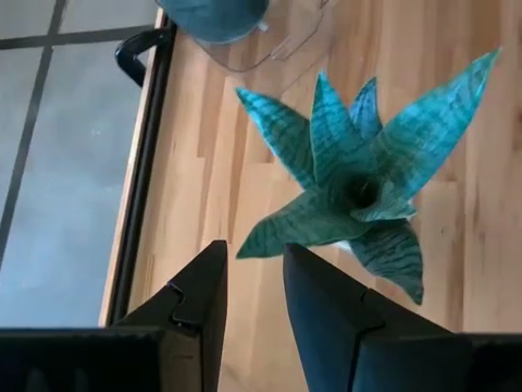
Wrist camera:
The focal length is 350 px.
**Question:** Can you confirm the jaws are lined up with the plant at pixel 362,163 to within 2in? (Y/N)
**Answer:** N

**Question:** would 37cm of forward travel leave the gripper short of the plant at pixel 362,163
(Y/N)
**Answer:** N

